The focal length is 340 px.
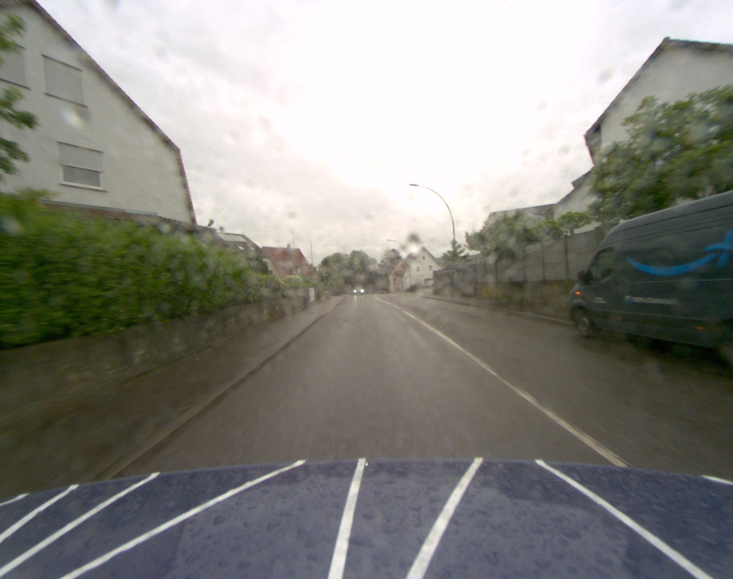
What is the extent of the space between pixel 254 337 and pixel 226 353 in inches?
88.5

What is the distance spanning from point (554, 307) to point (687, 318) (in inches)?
396

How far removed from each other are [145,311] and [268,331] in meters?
6.29

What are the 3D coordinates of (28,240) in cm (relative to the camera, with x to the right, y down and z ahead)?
(-370, -53, 374)

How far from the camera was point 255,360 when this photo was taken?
7.38 m

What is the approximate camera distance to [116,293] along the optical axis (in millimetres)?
5264

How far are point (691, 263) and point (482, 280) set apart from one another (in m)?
19.4

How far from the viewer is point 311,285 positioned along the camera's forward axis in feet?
91.5

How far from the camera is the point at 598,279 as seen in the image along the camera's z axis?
768cm

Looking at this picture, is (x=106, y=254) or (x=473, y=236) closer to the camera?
(x=106, y=254)

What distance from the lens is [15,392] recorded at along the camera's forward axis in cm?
376

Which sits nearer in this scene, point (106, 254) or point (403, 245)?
point (106, 254)

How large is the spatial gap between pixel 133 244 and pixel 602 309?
9209 millimetres

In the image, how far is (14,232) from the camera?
3614 mm

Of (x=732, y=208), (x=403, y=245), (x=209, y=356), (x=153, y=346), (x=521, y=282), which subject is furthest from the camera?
(x=403, y=245)

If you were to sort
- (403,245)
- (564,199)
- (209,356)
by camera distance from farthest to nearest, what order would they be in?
(403,245) > (564,199) > (209,356)

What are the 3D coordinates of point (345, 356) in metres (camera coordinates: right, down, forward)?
(-0.49, 1.54, 7.99)

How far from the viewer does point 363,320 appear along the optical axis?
15.2 metres

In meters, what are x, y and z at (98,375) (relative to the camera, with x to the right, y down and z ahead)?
(-3.85, 1.24, 4.94)

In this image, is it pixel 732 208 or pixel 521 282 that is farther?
pixel 521 282

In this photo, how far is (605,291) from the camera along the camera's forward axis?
24.2ft

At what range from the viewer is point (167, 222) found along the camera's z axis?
12.1 metres

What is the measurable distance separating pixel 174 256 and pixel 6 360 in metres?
3.30
